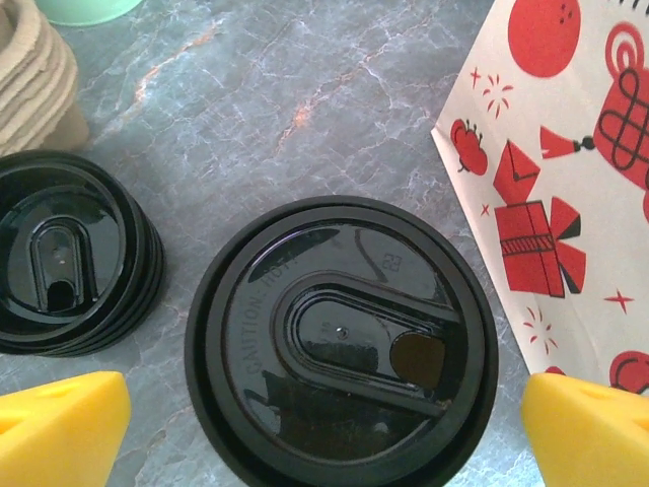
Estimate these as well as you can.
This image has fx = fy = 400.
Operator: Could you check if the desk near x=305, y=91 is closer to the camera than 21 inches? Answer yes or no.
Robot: yes
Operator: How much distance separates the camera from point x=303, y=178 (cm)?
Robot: The depth is 25.3 centimetres.
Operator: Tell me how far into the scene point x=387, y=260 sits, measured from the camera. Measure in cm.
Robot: About 11.5 centimetres from the camera.
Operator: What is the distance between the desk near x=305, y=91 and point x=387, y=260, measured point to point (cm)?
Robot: My estimate is 19.6 centimetres.
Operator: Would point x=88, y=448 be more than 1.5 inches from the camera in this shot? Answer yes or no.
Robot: yes
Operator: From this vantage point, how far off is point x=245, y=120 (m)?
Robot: That's 0.267 metres.
